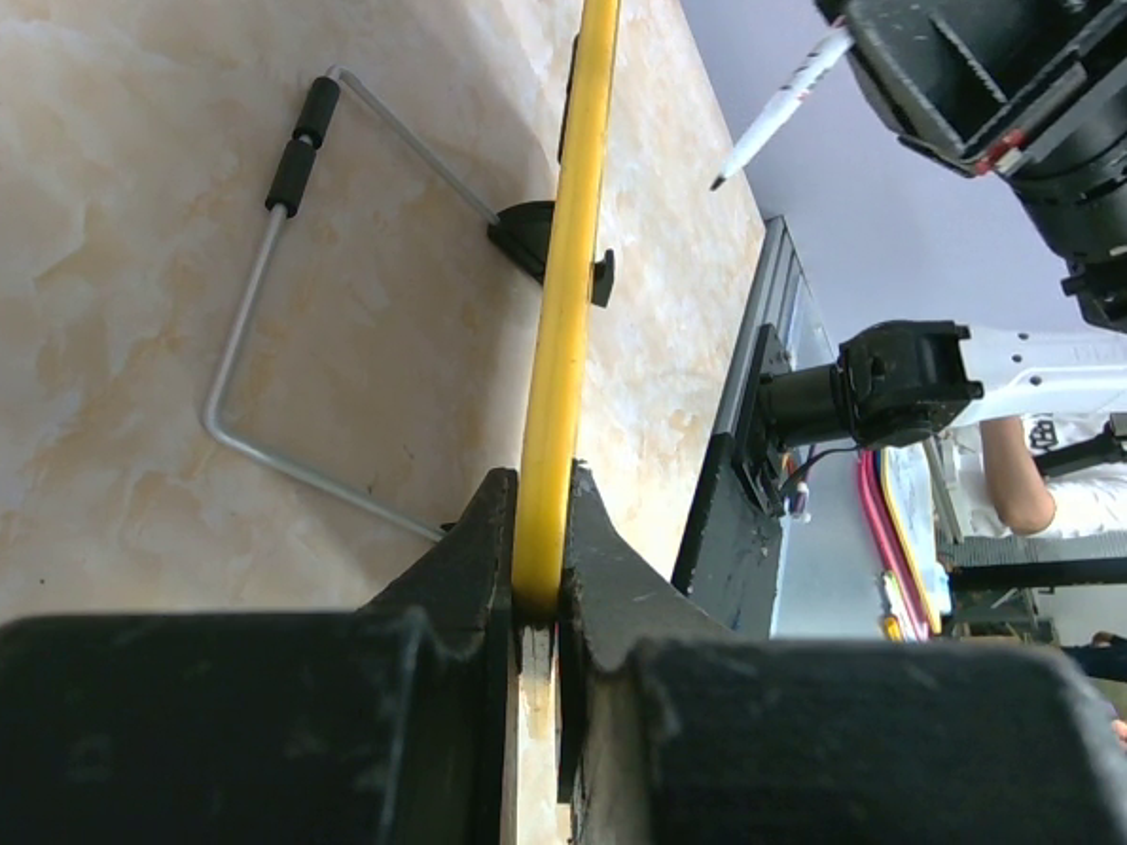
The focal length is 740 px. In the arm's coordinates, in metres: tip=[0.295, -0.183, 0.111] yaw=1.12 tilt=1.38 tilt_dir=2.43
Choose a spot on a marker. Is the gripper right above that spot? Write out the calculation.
Marker: pixel (813, 72)
Going straight down, the gripper lands at: (253, 540)
Error right in the picture ~ 0.118 m
Error up in the picture ~ 0.176 m
Picture right, in the arm's axes = (cos(yaw), sin(yaw)) = (cos(1.12), sin(1.12)) = (0.436, 0.900)
Picture up, in the arm's axes = (-sin(yaw), cos(yaw)) = (-0.900, 0.436)
Move = error right * picture right + error up * picture up = 0.118 * (0.436, 0.900) + 0.176 * (-0.900, 0.436) = (-0.107, 0.183) m
Goal = tip + move = (0.295, -0.183) + (-0.107, 0.183) = (0.188, 0.000) m
Distance to move = sqrt((-0.107)**2 + 0.183**2) = 0.212 m
Lined up (within 0.02 m)? 0.212 >= 0.02, so no
